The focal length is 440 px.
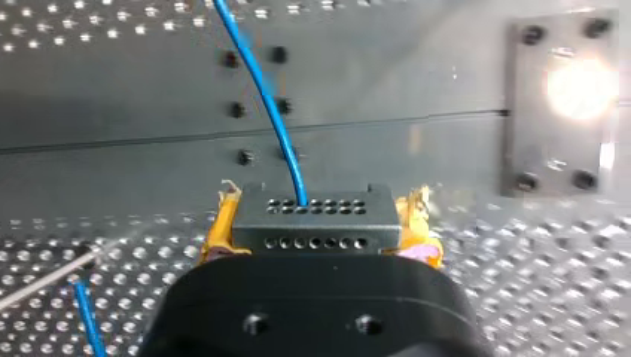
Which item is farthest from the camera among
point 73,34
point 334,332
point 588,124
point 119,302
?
point 119,302

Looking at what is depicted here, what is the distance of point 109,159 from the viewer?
0.314 metres

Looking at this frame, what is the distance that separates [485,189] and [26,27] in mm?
319

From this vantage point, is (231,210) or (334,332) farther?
(231,210)

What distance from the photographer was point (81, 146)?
0.317 metres

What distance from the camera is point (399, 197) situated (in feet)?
0.918

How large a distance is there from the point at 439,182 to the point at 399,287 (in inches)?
8.04

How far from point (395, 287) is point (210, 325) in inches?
1.26

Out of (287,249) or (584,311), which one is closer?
(287,249)

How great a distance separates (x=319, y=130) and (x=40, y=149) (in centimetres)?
20.6

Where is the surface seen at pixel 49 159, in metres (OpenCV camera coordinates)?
(-0.191, -0.017, 0.324)

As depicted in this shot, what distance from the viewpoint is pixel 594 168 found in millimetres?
250

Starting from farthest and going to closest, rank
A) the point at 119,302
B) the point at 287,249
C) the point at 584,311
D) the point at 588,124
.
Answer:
1. the point at 119,302
2. the point at 584,311
3. the point at 588,124
4. the point at 287,249

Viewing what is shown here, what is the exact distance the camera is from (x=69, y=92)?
0.307m

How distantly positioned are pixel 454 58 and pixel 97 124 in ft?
0.780

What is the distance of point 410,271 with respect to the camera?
3.25 inches

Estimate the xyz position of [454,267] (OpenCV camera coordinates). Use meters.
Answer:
(0.089, 0.053, 0.283)

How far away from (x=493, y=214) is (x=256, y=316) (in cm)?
23.0

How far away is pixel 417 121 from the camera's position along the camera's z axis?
0.266 m

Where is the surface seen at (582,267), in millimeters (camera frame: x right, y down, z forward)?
(160, 50, 267)

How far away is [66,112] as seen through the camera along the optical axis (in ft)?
1.022

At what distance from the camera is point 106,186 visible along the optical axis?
1.049ft

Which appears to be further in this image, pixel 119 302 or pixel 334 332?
pixel 119 302
